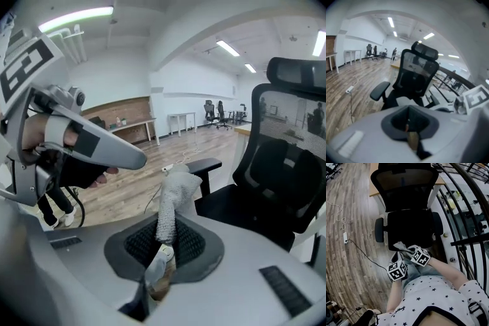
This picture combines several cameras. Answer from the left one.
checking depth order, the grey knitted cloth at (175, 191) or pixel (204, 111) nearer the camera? grey knitted cloth at (175, 191)
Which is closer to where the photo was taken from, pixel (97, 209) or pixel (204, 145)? pixel (97, 209)
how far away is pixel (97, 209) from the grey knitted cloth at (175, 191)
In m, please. 1.37
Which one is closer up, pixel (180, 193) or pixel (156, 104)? pixel (180, 193)
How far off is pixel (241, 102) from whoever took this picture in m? 3.95
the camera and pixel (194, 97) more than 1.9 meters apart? yes
